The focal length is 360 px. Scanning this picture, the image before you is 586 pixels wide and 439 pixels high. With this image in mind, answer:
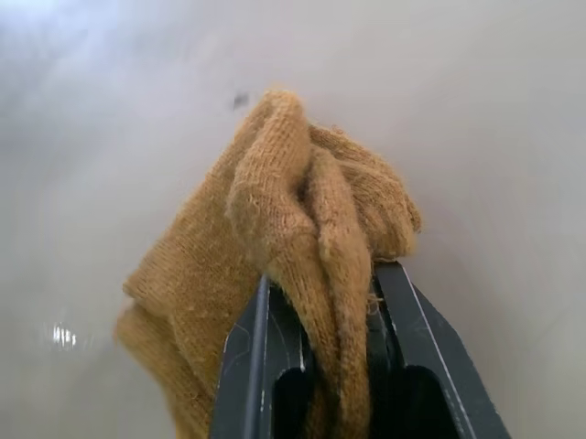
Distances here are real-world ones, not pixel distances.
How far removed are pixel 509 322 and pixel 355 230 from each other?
0.179 ft

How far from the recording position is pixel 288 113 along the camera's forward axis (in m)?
0.092

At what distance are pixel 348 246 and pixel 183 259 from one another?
0.053 m

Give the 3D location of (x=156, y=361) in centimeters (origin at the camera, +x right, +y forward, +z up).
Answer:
(-3.4, 9.4, -3.7)

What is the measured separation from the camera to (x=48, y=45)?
0.220 m

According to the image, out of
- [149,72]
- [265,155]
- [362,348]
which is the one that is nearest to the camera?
[362,348]

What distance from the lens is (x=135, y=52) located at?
0.641ft

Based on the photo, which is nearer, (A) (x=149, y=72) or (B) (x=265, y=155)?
(B) (x=265, y=155)

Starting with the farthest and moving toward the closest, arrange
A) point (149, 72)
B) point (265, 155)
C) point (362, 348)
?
1. point (149, 72)
2. point (265, 155)
3. point (362, 348)

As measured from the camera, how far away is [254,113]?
0.105m

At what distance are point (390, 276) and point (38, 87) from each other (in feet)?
0.735

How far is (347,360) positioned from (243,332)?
0.059ft

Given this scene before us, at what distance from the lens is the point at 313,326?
60 mm

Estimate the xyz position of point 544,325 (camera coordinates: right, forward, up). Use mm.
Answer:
(65, 90, -27)

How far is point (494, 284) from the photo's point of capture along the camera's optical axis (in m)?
0.097

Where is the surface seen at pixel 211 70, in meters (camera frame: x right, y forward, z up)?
(-0.037, 0.173, 0.071)

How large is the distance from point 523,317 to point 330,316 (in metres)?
0.062

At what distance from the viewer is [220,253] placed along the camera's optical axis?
0.325ft

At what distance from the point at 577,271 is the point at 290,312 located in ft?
0.271

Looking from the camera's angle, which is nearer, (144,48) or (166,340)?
(166,340)

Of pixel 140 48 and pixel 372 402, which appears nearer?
pixel 372 402

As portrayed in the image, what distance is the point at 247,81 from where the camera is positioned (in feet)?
0.534

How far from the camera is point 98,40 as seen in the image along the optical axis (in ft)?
0.688
